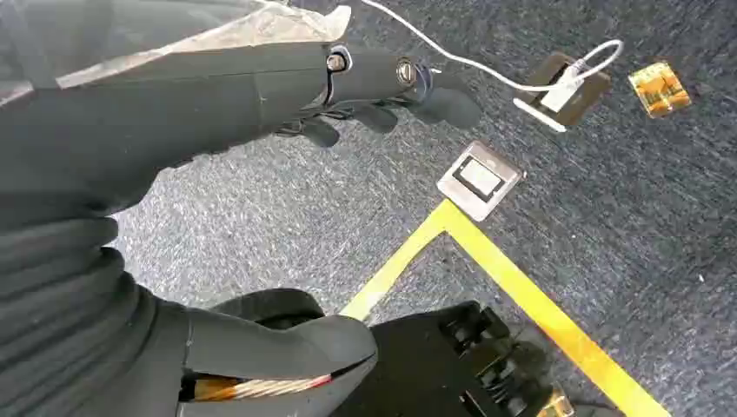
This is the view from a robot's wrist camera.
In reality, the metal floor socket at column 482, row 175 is 9.9 centimeters wide.
